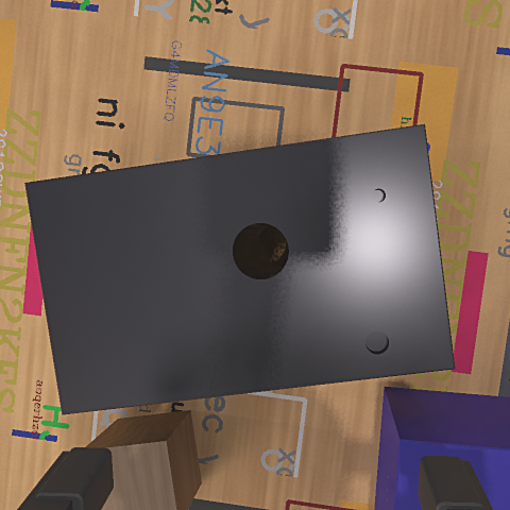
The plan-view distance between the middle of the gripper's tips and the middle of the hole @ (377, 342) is 4 centimetres.
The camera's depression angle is 81°.
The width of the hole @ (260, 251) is 2 centimetres.
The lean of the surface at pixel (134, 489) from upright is 90°.
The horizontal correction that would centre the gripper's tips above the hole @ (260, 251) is 6 centimetres.
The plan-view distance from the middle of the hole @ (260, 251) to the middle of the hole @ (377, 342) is 5 centimetres.
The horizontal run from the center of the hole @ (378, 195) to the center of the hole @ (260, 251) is 4 centimetres.
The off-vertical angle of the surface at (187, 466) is 0°.
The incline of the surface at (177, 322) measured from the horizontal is 0°.
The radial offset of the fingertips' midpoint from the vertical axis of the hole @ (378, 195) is 8 centimetres.
